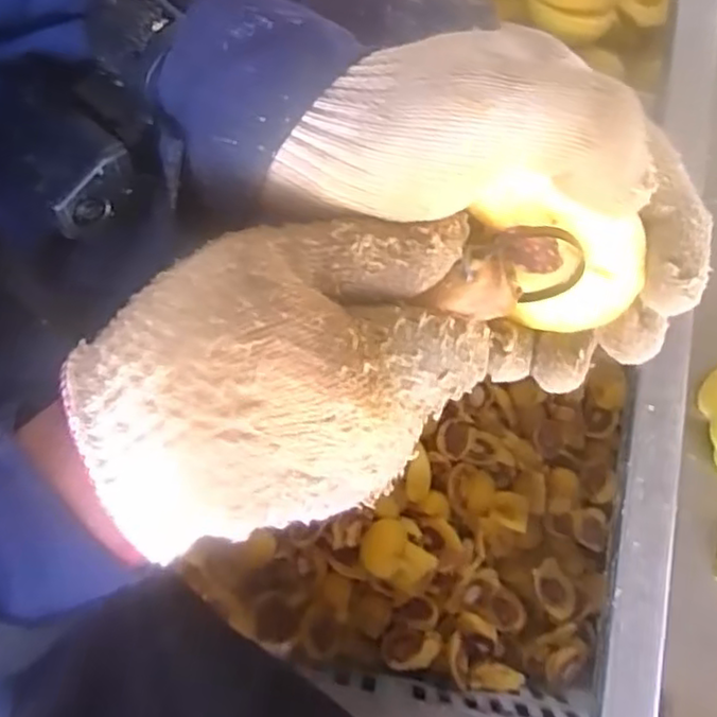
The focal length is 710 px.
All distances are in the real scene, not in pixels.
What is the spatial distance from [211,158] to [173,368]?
7.3 centimetres

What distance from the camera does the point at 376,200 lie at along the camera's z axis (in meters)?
0.21

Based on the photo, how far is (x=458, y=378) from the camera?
0.22 meters

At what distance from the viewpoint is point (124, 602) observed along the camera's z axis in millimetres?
405

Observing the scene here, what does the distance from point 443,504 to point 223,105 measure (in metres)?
0.40

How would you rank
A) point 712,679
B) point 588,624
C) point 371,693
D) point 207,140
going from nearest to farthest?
point 207,140 → point 712,679 → point 371,693 → point 588,624

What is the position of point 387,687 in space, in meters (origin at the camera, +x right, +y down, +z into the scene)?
(0.021, 0.218, 0.525)

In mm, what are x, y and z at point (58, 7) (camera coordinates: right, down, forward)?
(-106, -124, 238)

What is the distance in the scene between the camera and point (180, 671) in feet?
1.33

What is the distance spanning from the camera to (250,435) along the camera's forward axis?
0.658 ft

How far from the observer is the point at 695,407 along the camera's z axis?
1.183ft

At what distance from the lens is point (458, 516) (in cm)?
55.2

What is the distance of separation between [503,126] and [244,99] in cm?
8.2

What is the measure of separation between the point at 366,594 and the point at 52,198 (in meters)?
0.40

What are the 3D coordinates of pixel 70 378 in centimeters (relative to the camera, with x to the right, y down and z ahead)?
(-8.1, 0.4, 20.9)

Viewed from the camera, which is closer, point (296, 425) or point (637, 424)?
point (296, 425)

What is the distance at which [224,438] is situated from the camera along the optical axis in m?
0.20

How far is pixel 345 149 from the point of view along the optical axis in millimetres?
200

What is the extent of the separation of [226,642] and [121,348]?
0.28m

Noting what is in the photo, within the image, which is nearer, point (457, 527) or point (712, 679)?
point (712, 679)

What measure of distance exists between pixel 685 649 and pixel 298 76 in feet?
1.03

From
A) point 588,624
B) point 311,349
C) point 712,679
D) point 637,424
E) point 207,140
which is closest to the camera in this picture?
point 311,349

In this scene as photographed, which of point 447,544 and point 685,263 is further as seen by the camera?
point 447,544
